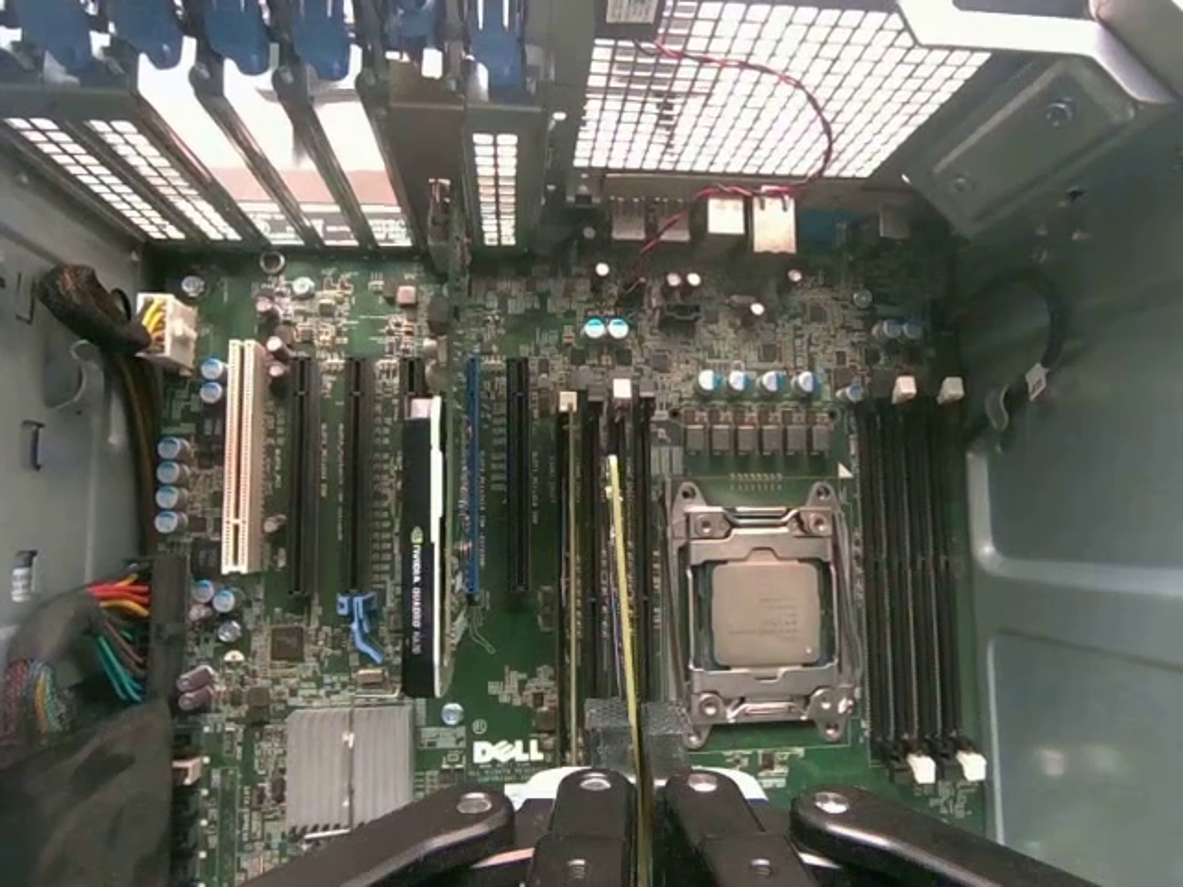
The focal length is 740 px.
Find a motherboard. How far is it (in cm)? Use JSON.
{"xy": [403, 503], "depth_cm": 21.6}
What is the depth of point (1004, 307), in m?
0.28
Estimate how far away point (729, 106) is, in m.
0.22
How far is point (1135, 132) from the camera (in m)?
0.19
